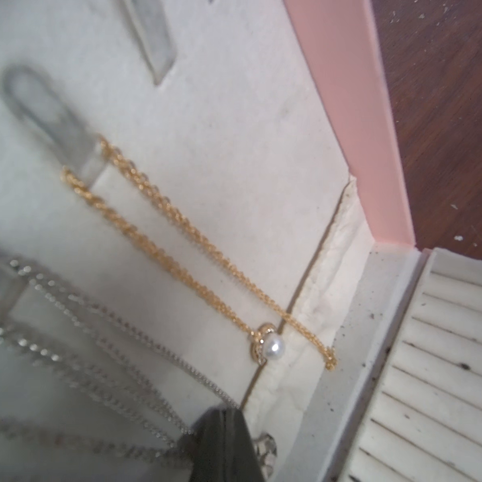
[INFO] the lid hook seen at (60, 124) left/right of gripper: left
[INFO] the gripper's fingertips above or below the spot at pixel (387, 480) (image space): above
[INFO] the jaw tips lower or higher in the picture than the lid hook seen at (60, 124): lower
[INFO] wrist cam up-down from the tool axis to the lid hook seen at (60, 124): up: 8.5cm
